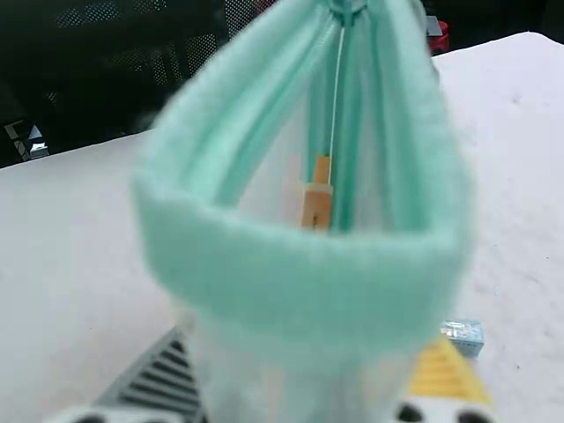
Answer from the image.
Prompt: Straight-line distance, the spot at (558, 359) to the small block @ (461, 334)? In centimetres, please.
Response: About 5.4 cm.

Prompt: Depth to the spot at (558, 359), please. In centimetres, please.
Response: About 22.7 cm.

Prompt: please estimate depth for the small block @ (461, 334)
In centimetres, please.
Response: About 23.7 cm.

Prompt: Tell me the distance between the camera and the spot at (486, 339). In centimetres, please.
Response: About 24.0 cm.

